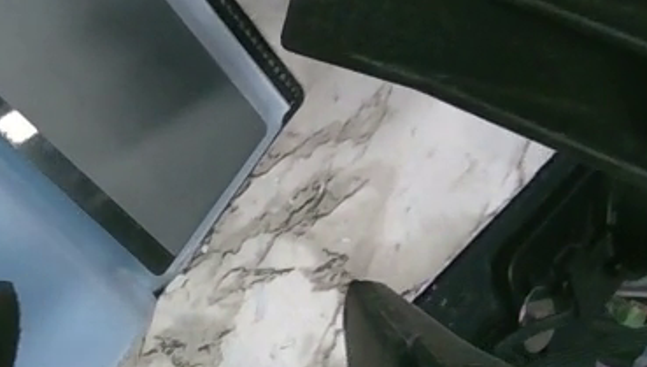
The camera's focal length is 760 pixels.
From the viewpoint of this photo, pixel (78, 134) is 17.7 centimeters away.
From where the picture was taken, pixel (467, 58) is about 14.9 centimeters away.
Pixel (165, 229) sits 19.8 centimeters from the camera.
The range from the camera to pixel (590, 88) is 15.2 centimeters.
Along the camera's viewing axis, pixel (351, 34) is 14.7 centimeters out.
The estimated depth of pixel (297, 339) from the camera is 25.3 centimeters.
